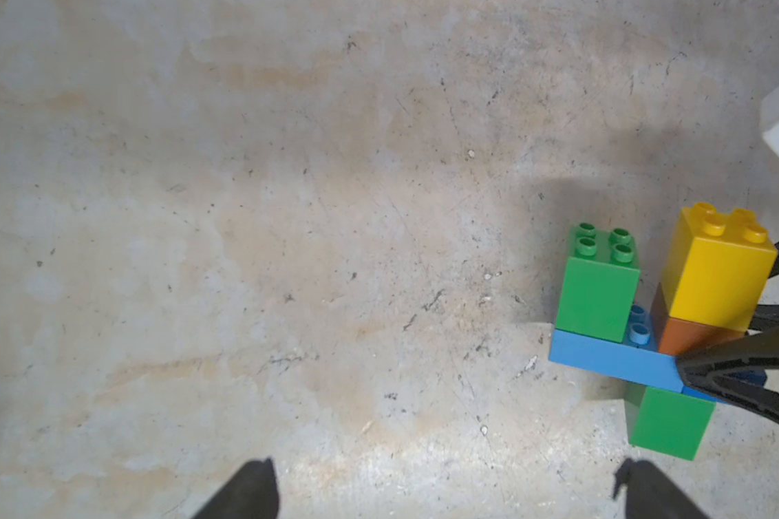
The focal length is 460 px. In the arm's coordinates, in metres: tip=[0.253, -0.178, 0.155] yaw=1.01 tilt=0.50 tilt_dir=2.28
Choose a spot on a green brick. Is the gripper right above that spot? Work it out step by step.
Green brick: at (600, 281)
Going straight down, the gripper lands at: (390, 318)
Offset right in the picture ≈ 0.082 m
Offset up in the picture ≈ 0.024 m
Picture right, in the arm's axes = (cos(yaw), sin(yaw)) = (cos(1.01), sin(1.01)) = (0.532, 0.847)
Picture up, in the arm's axes = (-sin(yaw), cos(yaw)) = (-0.847, 0.532)
Move = offset right × picture right + offset up × picture up = 0.082 × (0.532, 0.847) + 0.024 × (-0.847, 0.532) = (0.023, 0.082) m
Goal = tip + move = (0.253, -0.178) + (0.023, 0.082) = (0.276, -0.096) m
Distance to move = √(0.023² + 0.082²) = 0.085 m
Lined up (within 0.02 m)? 0.085 ≥ 0.02, so no
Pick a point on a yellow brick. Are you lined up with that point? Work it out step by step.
Yellow brick: at (724, 252)
Going straight down, the gripper lands at: (390, 318)
Offset right in the picture ≈ 0.119 m
Offset up in the picture ≈ 0.037 m
Picture right, in the arm's axes = (cos(yaw), sin(yaw)) = (cos(1.01), sin(1.01)) = (0.532, 0.847)
Picture up, in the arm's axes = (-sin(yaw), cos(yaw)) = (-0.847, 0.532)
Move = offset right × picture right + offset up × picture up = 0.119 × (0.532, 0.847) + 0.037 × (-0.847, 0.532) = (0.032, 0.120) m
Goal = tip + move = (0.253, -0.178) + (0.032, 0.120) = (0.285, -0.058) m
Distance to move = √(0.032² + 0.120²) = 0.124 m
Lined up (within 0.02 m)? 0.124 ≥ 0.02, so no
